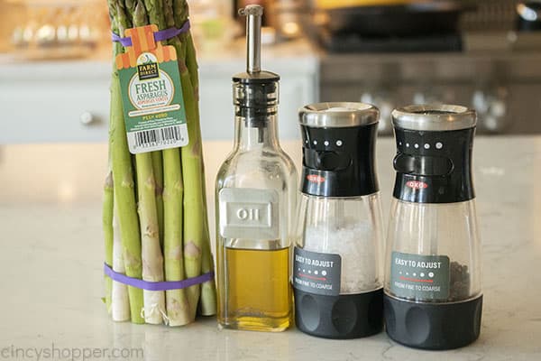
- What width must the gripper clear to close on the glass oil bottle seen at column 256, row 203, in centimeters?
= 4.6
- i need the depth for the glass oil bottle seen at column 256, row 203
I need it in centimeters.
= 83.9
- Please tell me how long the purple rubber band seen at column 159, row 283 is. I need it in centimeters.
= 6.5
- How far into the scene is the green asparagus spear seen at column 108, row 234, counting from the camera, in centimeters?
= 88.1
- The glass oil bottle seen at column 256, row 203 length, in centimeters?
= 19.4
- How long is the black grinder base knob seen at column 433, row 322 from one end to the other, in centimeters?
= 5.6
